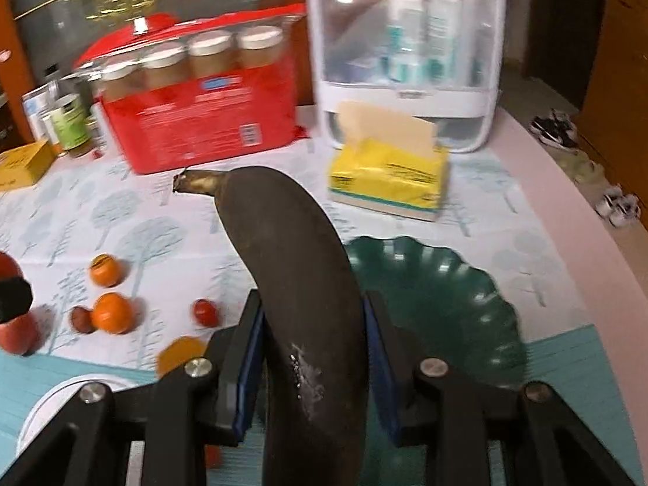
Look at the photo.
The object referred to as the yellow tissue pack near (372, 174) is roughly 13.5 cm long.
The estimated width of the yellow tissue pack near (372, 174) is 7.9 cm.
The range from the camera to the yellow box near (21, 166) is 53.2 cm.
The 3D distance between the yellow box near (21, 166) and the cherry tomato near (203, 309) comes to 55.1 cm.
